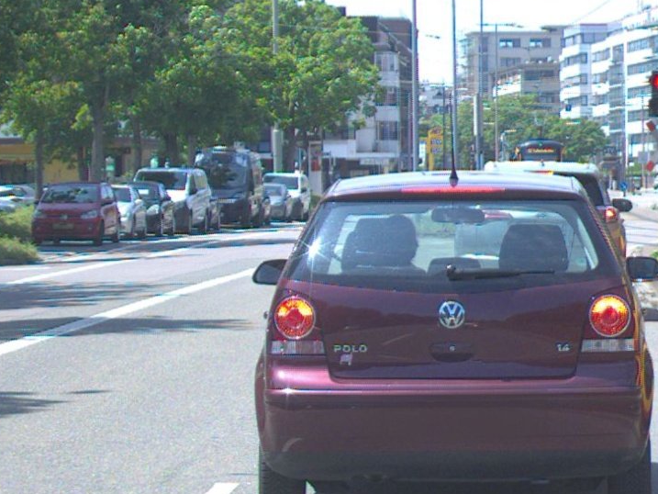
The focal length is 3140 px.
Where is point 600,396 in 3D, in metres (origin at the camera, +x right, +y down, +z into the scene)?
(1.05, 0.58, 12.16)

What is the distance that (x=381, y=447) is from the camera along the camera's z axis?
12.1 m

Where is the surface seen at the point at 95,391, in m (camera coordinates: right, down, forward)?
(-1.56, 0.96, 21.24)

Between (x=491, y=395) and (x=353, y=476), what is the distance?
617mm

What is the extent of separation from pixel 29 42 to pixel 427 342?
59.1 metres

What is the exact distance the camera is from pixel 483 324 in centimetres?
1210

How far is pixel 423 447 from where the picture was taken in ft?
39.7

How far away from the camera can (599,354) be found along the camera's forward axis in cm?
1216

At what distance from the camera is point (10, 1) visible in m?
69.8

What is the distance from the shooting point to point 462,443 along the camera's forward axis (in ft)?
39.5

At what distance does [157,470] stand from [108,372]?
755 centimetres

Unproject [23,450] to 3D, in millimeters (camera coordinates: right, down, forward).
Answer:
(-1617, 1072, 16848)

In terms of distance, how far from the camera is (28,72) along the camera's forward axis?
70835 millimetres

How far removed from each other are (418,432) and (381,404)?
7.5 inches

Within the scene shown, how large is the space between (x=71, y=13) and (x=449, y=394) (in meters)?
58.9

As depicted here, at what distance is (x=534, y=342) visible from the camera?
1211 cm

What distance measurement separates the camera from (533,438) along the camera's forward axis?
11984 millimetres
